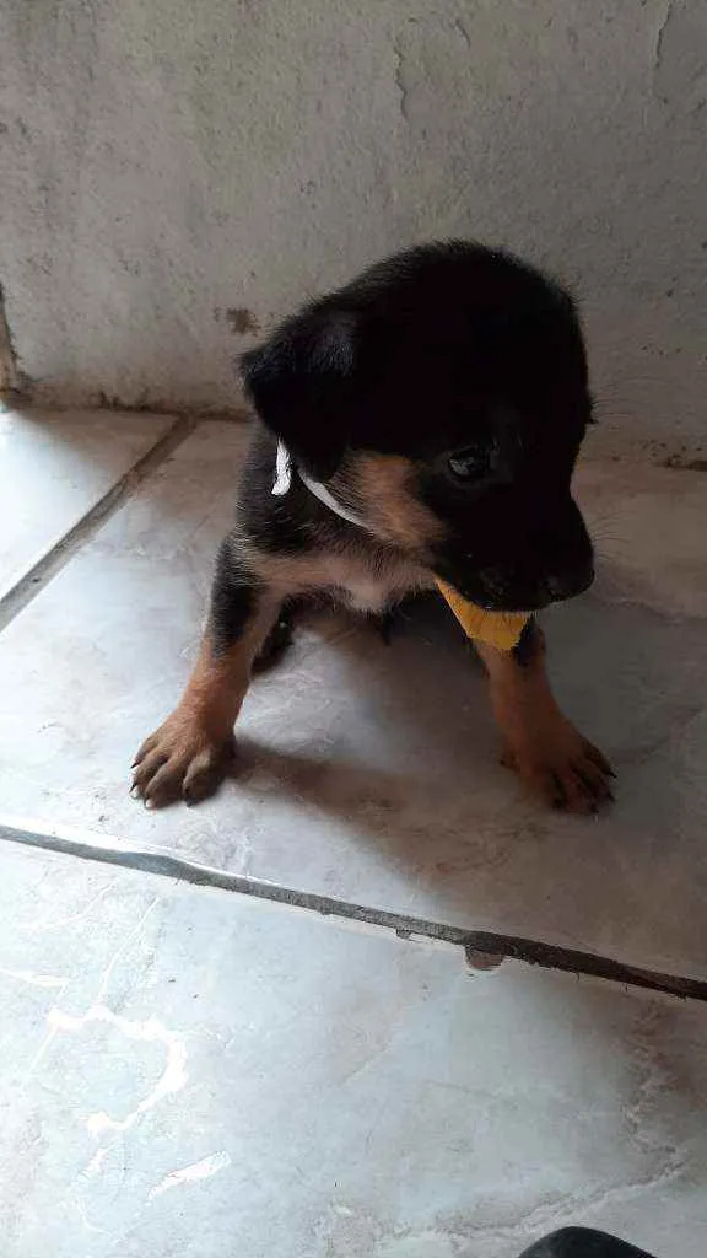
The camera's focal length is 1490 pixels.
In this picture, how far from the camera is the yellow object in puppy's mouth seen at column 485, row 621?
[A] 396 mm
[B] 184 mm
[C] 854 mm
A
